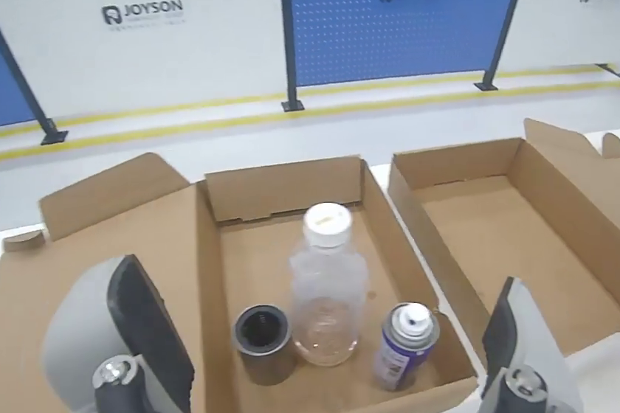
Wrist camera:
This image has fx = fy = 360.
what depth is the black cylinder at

It's 31.8 cm away.

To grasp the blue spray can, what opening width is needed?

Maybe 4.1 cm.

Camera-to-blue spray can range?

It's roughly 27.1 cm from the lens.

